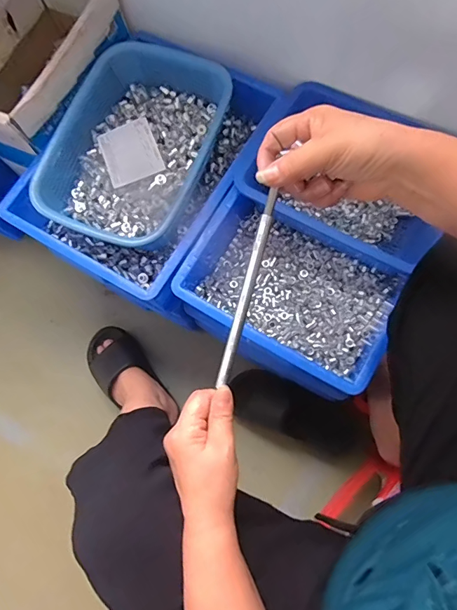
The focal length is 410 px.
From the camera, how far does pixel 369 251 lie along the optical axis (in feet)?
1.862

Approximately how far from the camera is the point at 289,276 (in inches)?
26.80

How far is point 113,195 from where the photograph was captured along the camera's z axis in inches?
26.99

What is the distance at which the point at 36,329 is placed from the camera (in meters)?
0.917

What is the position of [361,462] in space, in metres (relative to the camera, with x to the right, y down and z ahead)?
(0.229, 0.272, 0.706)

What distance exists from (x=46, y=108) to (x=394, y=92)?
53.3cm

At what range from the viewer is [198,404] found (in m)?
0.390

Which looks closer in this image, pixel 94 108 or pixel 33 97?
pixel 33 97

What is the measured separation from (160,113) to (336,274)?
0.412m

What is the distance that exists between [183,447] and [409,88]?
577 millimetres

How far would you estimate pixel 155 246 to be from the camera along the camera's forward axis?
26.66 inches

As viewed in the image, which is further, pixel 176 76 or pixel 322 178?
pixel 176 76

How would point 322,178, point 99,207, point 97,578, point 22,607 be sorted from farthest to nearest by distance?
point 22,607 → point 99,207 → point 97,578 → point 322,178

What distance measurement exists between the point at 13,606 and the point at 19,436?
0.308 metres

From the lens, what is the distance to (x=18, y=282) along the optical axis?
0.963 meters

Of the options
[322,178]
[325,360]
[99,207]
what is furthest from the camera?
[99,207]

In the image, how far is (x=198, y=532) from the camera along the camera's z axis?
0.354 meters

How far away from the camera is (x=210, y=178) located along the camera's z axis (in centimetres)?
70.9

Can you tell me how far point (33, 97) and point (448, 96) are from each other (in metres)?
0.600

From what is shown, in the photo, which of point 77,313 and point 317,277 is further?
point 77,313

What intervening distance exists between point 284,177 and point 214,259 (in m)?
0.362

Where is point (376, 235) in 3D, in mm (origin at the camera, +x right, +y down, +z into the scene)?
(237, -112, 656)

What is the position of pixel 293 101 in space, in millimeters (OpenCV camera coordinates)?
(107, -337, 676)
